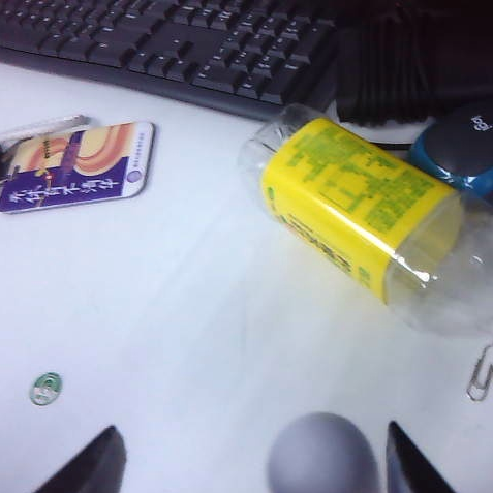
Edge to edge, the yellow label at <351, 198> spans 5.7 centimeters.
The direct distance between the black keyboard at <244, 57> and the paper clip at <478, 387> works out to 25.6 centimeters.
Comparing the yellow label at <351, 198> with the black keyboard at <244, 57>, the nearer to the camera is the yellow label.
